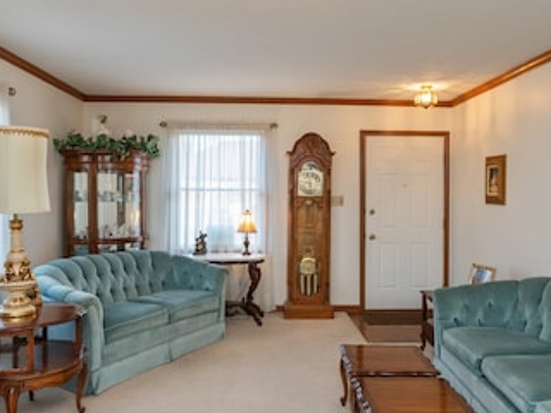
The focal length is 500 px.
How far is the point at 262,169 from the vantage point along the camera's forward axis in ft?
18.8

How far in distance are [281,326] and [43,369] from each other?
277cm

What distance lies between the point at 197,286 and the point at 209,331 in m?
0.48

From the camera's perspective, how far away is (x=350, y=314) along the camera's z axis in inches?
227

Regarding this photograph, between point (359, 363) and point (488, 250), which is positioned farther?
point (488, 250)

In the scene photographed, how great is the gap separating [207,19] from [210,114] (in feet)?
8.40

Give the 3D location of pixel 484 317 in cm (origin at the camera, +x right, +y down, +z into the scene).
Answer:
(151, 81, 358)

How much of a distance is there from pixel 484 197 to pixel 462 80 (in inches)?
47.0

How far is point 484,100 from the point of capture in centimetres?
505

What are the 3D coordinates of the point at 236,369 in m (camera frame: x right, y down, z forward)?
(-0.31, 1.32, 4.00)

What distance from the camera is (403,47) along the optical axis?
3.77m

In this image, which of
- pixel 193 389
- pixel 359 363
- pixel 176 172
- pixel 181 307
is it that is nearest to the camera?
pixel 359 363

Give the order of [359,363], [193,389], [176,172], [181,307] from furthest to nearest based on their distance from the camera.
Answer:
[176,172]
[181,307]
[193,389]
[359,363]

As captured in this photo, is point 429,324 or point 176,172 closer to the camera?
point 429,324

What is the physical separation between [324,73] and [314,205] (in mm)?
1629

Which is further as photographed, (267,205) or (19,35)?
(267,205)

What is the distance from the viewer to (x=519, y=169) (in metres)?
4.38

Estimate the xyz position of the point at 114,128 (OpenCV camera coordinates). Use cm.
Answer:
(-184, -89, 575)

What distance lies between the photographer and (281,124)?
19.0 ft

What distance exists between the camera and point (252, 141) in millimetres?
5736

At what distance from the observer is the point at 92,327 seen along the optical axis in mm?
3397

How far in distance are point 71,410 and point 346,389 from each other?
1797 mm

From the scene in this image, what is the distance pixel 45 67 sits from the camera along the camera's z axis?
14.8 feet
